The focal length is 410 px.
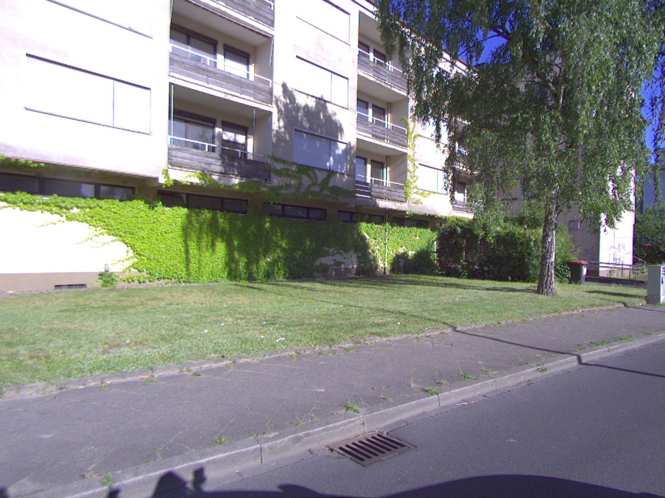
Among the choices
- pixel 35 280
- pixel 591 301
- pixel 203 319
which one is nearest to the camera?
pixel 203 319

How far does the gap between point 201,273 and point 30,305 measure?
662 cm

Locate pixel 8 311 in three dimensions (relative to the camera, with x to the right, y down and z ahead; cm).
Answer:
(-604, 112, 779)

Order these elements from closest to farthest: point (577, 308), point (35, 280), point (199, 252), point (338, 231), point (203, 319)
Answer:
point (203, 319), point (577, 308), point (35, 280), point (199, 252), point (338, 231)

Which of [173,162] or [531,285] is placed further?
[531,285]

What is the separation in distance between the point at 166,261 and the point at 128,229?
156 centimetres

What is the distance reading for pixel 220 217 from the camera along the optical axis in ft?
50.6

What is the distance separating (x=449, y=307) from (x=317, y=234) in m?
10.5

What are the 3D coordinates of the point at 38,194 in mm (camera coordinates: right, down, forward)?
(-8294, -1487, 11798)

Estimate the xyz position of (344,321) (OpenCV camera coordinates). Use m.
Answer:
(0.21, 1.24, 7.33)

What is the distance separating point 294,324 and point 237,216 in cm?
980

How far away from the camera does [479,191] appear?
1055cm

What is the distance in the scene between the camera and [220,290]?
1148 centimetres

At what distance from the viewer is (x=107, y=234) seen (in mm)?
12955

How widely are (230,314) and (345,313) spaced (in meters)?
2.16

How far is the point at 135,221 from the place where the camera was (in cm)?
1342

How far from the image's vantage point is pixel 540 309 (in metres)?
9.31

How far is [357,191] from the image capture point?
18.8 m

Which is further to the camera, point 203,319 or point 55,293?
point 55,293

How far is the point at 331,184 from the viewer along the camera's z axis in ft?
58.0

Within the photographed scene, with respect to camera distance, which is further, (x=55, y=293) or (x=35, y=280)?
(x=35, y=280)

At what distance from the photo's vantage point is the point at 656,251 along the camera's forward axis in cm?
3118

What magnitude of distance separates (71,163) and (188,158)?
10.8 ft
